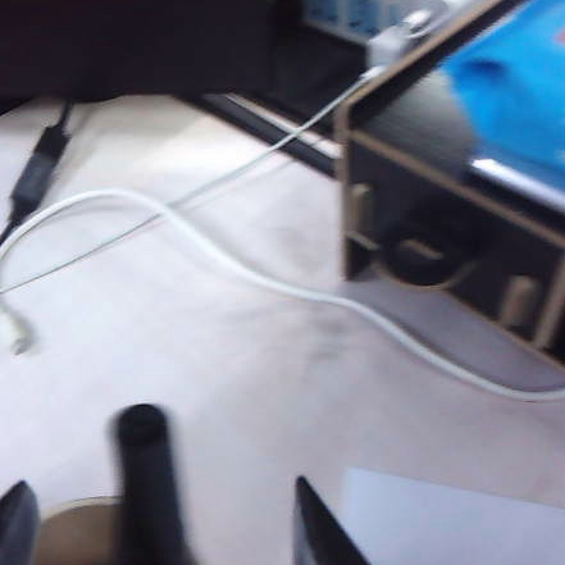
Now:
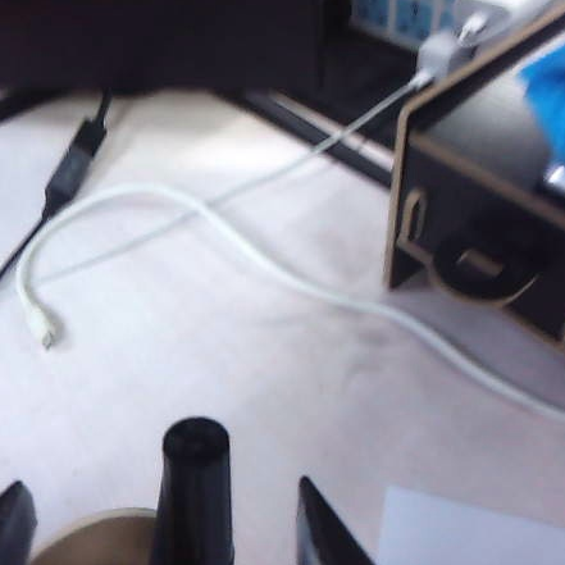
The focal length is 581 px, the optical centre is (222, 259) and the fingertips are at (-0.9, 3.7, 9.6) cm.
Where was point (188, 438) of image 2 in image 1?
[134, 423]
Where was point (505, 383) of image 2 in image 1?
[455, 364]
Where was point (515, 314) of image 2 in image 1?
[457, 297]
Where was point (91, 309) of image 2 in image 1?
[60, 313]
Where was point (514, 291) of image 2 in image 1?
[451, 275]
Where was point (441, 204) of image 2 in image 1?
[384, 195]
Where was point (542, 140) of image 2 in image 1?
[472, 128]
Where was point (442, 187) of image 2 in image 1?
[380, 178]
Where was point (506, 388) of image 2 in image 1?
[456, 369]
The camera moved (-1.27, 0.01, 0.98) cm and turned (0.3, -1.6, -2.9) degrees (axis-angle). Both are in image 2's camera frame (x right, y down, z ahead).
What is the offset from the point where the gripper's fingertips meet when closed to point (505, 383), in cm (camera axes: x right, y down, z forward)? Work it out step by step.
In image 1: (455, 364)
Lens distortion: small
Corrected for the turn = (455, 364) rotated by (-0.3, 1.6, 2.9) degrees = (469, 381)
Parallax in x = 469 - 505 = -36 px
Pixels from centre = 469 - 222 = 247 px
Depth = (focal length * move right - pixels from centre * move ahead) / parallax = (581 * (-1.27) - 247 * 0.98) / (-36) = (-737.87 - 242.06) / (-36) = -979.93 / (-36) = 27.2 cm
Right of the camera = (x - centre x) * depth / focal length = (505 - 222) * 27.2 / 581 = 13.2 cm
Down from the camera = (y - centre y) * depth / focal length = (383 - 259) * 27.2 / 581 = 5.8 cm
Offset = (right, down, depth) - fingertips = (13.2, 5.8, 27.2) - (-0.9, 3.7, 9.6) = (14.1, 2.1, 17.6) cm
Between the fingers? no
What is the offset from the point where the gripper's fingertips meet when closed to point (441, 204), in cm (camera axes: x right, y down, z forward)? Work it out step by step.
In image 1: (384, 195)
Lens distortion: small
Corrected for the turn = (384, 195) rotated by (-0.3, 1.6, 2.9) degrees = (405, 206)
Parallax in x = 405 - 441 = -36 px
Pixels from centre = 405 - 222 = 183 px
Depth = (focal length * move right - pixels from centre * move ahead) / parallax = (581 * (-1.27) - 183 * 0.98) / (-36) = (-737.87 - 179.34) / (-36) = -917.21 / (-36) = 25.5 cm
Right of the camera = (x - centre x) * depth / focal length = (441 - 222) * 25.5 / 581 = 9.6 cm
Down from the camera = (y - centre y) * depth / focal length = (204 - 259) * 25.5 / 581 = -2.4 cm
Offset = (right, down, depth) - fingertips = (9.6, -2.4, 25.5) - (-0.9, 3.7, 9.6) = (10.5, -6.1, 15.9) cm
Between the fingers? no
